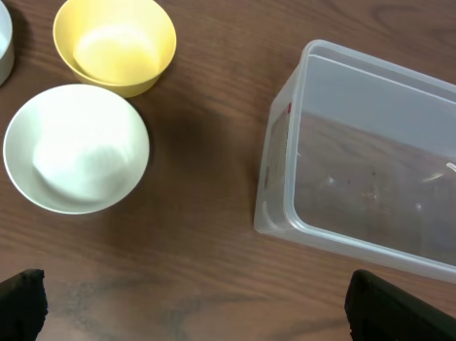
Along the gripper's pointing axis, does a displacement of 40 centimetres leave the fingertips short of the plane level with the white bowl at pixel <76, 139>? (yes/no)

no

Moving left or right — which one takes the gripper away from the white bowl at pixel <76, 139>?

right

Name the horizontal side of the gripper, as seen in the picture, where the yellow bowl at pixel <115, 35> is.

left

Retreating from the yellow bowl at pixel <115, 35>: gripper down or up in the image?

down

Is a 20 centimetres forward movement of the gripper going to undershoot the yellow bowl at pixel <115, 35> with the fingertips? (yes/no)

yes

